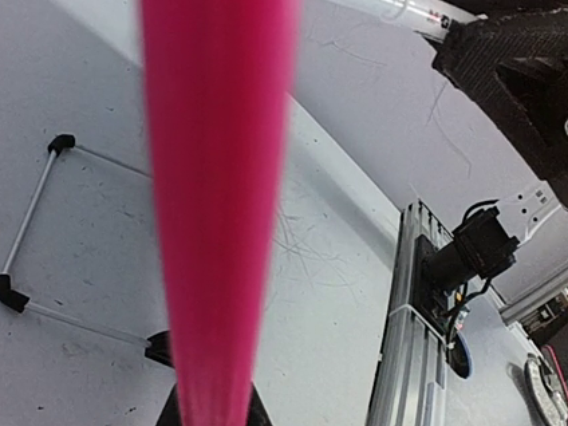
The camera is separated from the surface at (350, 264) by 53.6 cm.
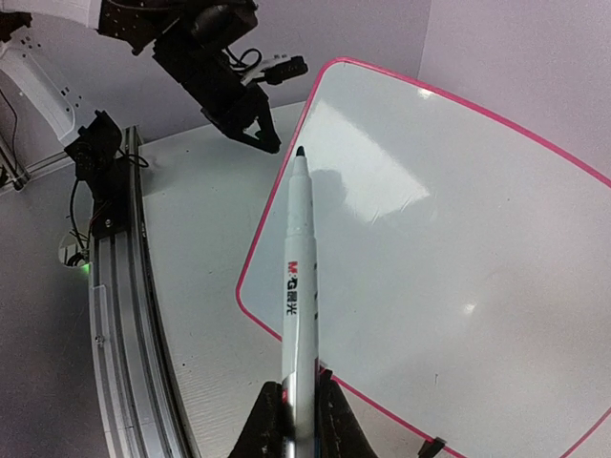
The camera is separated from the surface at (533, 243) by 21.4 cm.
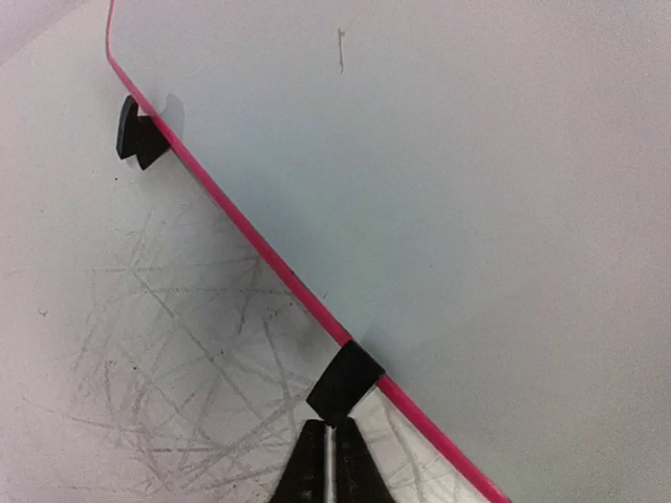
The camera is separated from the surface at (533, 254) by 6.7 cm.
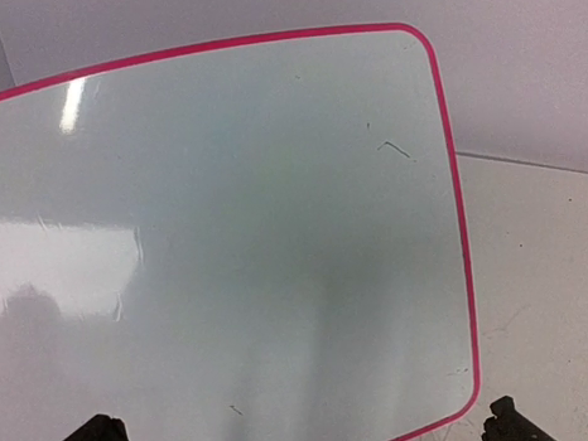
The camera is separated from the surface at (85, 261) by 23.4 cm.
